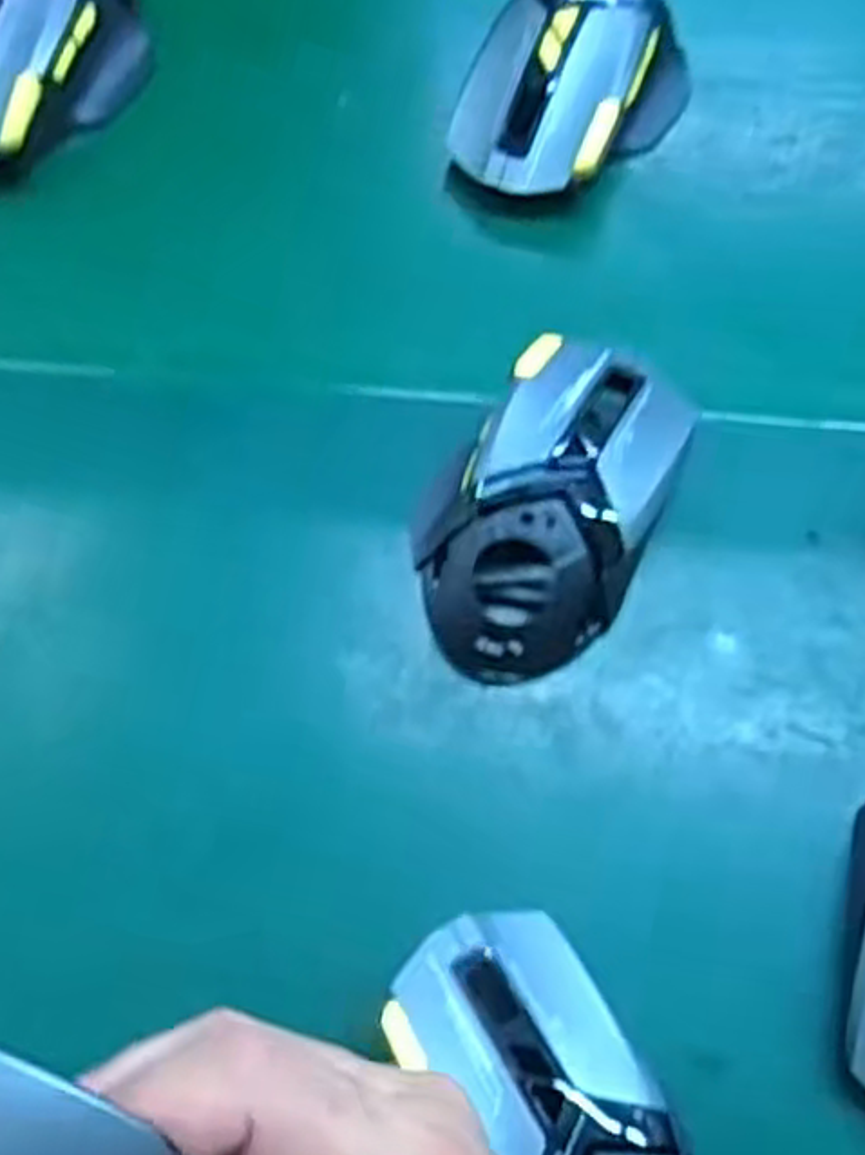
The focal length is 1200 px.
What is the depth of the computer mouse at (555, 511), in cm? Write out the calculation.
Endpoints: (627, 353), (465, 678)
True size ~ 11.9 cm
Apparent size = sqrt((627 - 465)**2 + (678 - 353)**2) = 363 px
Depth = focal length * true size / apparent size = 1200 * 11.9 / 363 = 39.3 cm
